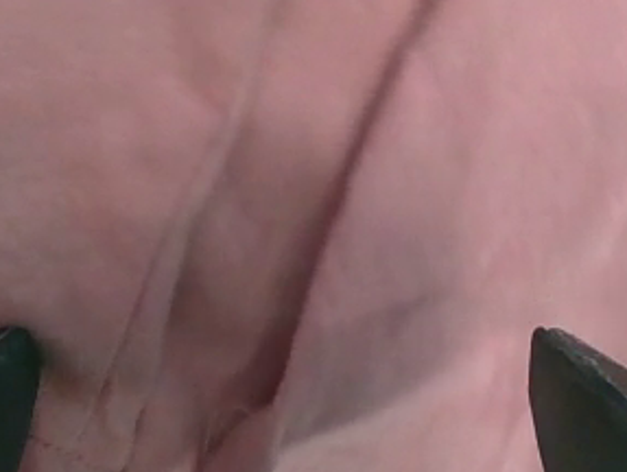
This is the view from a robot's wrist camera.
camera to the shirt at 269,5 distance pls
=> about 14.0 cm
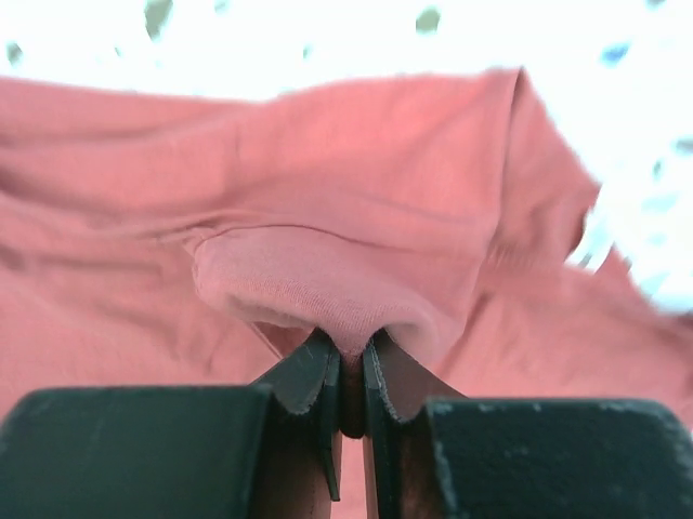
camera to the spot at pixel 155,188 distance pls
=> about 18.3 cm
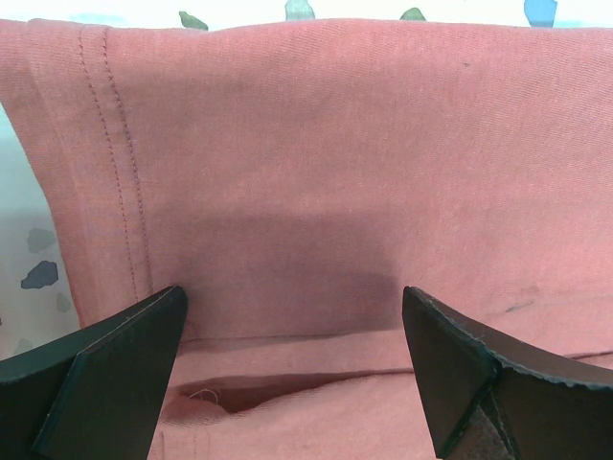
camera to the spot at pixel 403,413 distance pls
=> about 18.8 cm
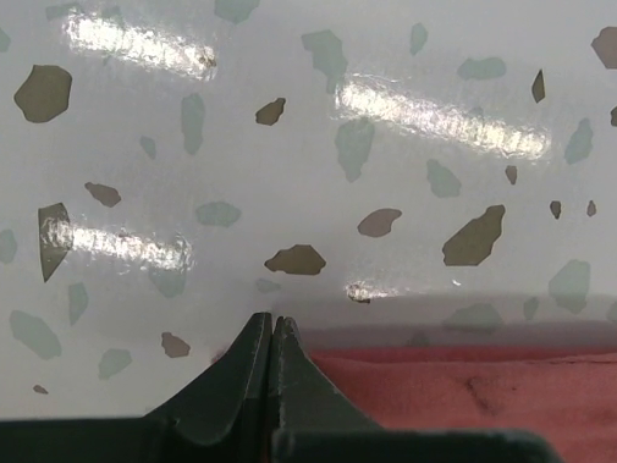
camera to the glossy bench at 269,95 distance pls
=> about 14.2 cm
